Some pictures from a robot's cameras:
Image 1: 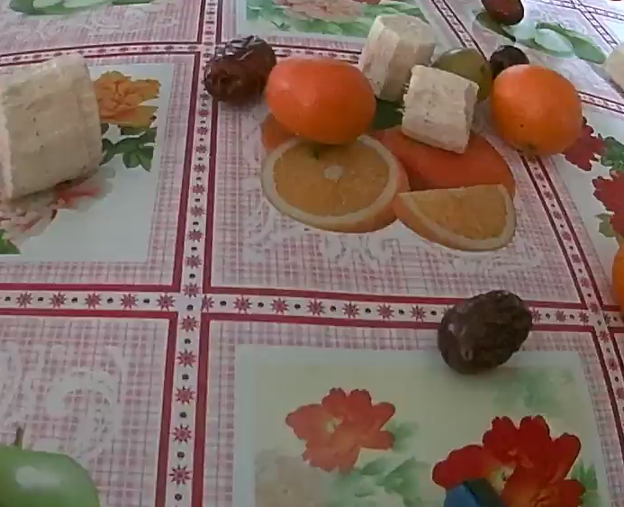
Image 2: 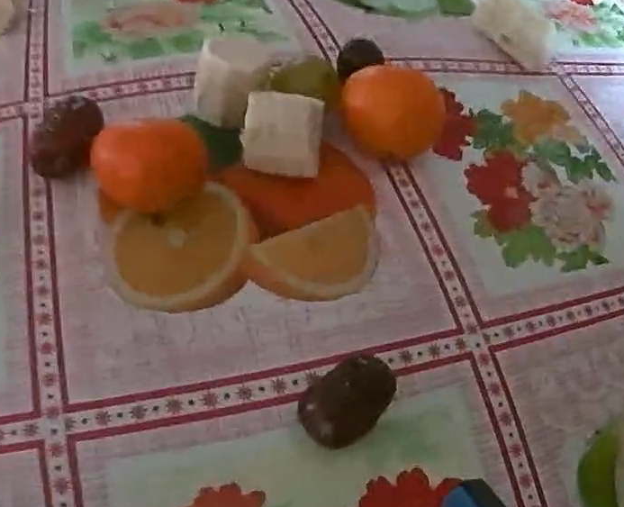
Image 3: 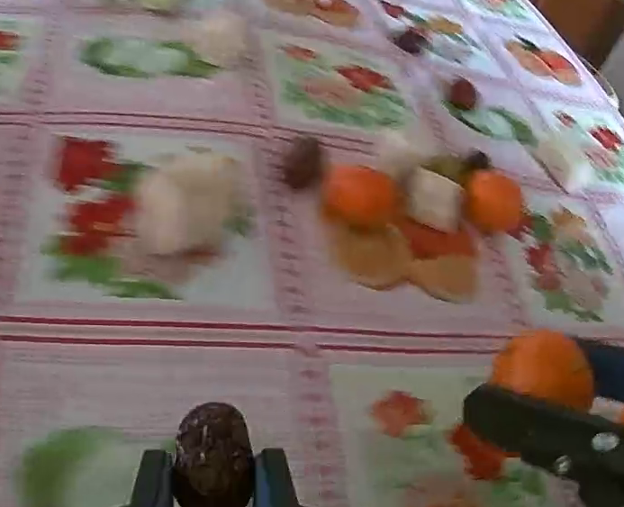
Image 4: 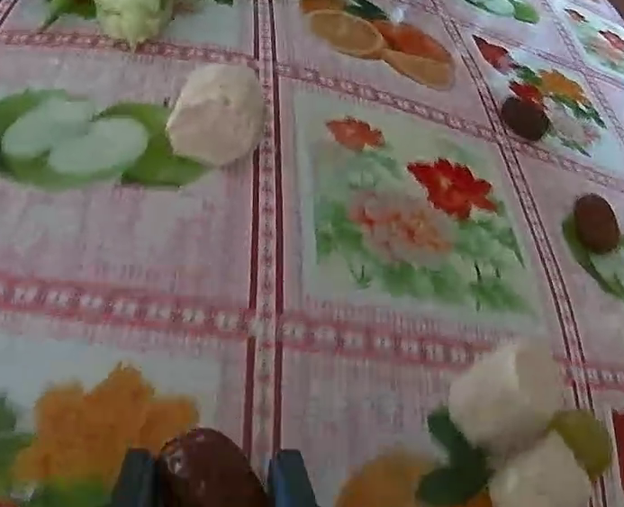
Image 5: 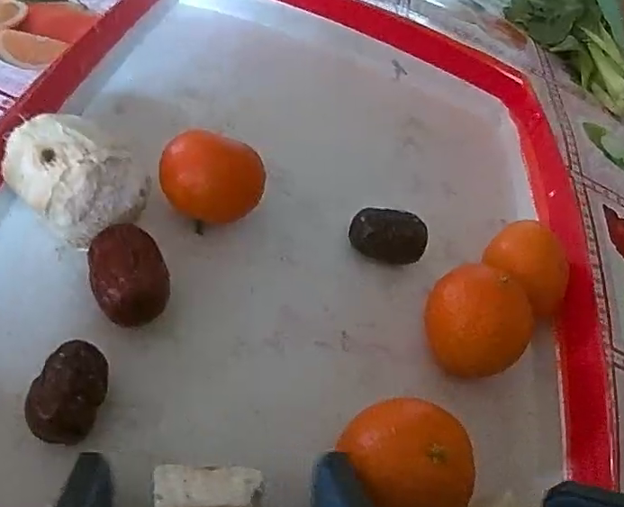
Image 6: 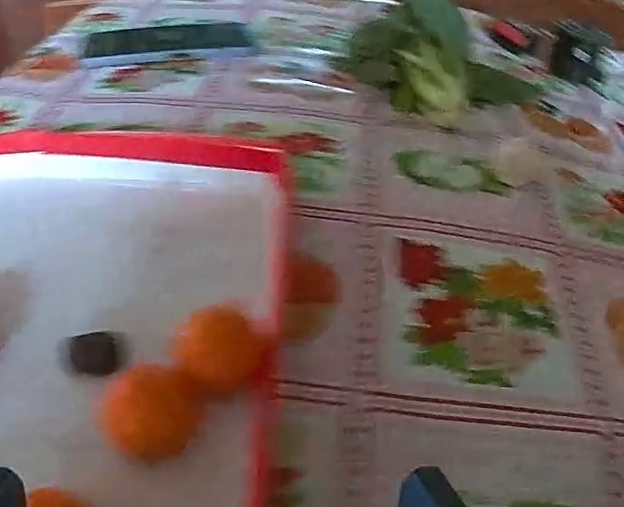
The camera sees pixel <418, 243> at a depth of 0.308 m.
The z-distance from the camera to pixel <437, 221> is 0.326 m.
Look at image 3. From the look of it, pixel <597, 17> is 1.408 m from the camera.
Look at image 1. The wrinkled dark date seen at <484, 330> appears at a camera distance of 0.130 m.
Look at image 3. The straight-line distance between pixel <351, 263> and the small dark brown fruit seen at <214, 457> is 0.153 m.
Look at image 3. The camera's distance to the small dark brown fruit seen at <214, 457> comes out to 0.111 m.
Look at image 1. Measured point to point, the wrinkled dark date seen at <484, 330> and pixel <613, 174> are 0.126 m apart.
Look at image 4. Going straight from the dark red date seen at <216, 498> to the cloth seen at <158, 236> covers 0.083 m.
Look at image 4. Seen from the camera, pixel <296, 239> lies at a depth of 0.176 m.
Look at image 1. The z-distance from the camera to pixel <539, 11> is 0.309 m.
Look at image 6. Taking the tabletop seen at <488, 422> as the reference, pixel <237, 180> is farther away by 0.099 m.
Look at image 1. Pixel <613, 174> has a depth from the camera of 0.207 m.
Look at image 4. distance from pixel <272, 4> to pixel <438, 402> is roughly 0.209 m
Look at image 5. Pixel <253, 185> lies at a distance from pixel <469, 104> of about 0.174 m.
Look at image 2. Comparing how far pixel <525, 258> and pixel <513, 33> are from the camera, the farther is pixel <513, 33>.
